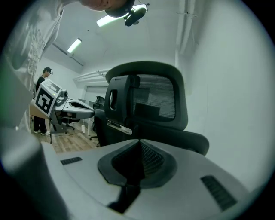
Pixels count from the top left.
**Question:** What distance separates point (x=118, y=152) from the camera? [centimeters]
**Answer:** Roughly 7.1cm from the viewpoint.

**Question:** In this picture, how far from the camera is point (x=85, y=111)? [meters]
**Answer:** About 0.174m from the camera.

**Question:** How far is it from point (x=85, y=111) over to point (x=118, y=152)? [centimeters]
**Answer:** That's roughly 18.3cm.

